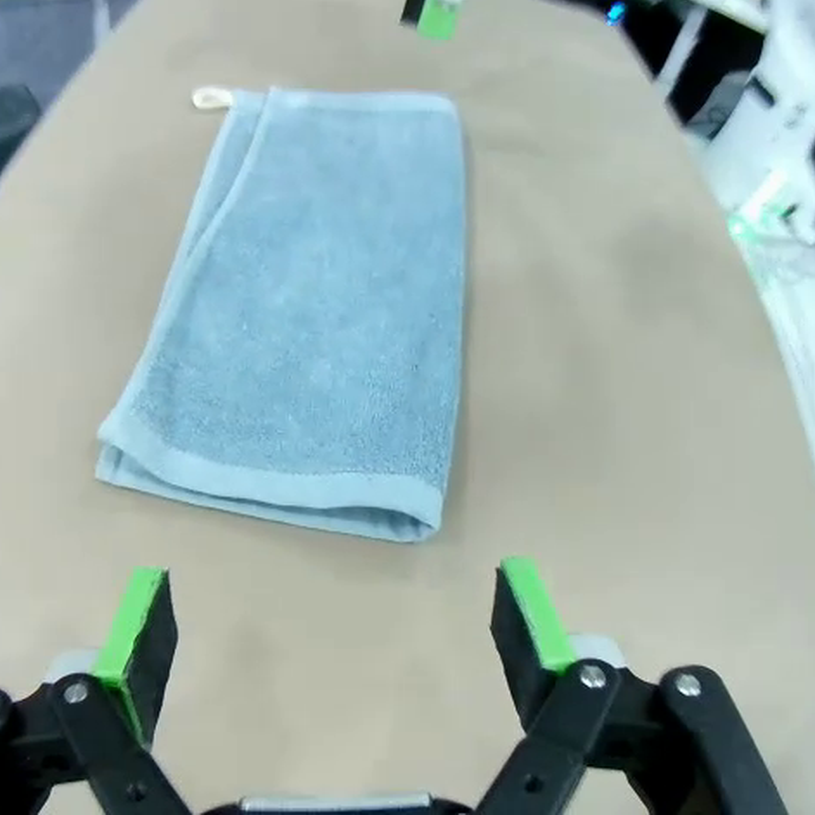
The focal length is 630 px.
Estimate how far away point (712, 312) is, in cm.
39.9
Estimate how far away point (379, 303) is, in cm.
36.2
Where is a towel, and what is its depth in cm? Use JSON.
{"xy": [293, 390], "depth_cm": 32.5}
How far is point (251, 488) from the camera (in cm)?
29.2
